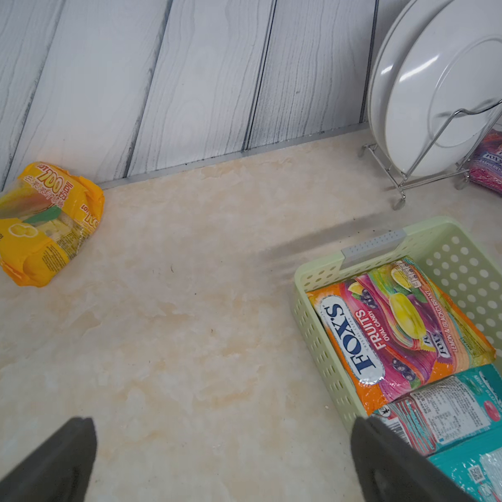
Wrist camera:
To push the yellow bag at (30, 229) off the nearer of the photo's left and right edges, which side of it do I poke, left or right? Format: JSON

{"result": "right"}

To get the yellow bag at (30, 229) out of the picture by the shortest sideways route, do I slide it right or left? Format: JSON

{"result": "left"}

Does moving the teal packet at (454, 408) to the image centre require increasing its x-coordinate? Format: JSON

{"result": "no"}

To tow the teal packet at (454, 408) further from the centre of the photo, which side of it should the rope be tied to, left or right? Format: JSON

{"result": "right"}

